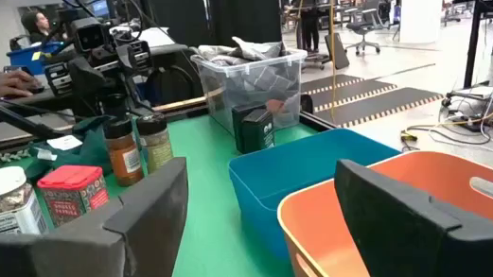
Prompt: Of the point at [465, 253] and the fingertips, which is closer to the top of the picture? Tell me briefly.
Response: The fingertips are nearer the top of the picture than the point at [465, 253].

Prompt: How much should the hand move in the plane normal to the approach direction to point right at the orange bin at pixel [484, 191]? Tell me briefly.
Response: Shift 0.222 m right and 0.109 m down.

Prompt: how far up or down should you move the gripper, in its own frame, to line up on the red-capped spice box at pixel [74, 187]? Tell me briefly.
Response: Move the gripper 0.139 m down.

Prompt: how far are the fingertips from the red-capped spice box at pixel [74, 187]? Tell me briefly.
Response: Distance is 0.311 m.

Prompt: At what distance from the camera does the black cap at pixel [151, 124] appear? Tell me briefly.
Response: The black cap at pixel [151, 124] sits about 0.450 m away.

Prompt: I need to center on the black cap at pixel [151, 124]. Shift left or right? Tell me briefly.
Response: left

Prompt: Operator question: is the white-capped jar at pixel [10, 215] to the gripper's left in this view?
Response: Yes.

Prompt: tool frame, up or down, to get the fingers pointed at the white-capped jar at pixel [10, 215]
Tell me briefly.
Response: Shift down.

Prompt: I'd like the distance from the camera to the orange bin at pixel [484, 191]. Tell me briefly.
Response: 0.286 m or so.

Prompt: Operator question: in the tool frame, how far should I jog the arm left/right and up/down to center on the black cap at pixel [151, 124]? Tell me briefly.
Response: The gripper should go 0.134 m left and 0.111 m down.

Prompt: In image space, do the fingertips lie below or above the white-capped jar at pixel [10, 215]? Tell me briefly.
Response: In the camera image, the fingertips are above the white-capped jar at pixel [10, 215].

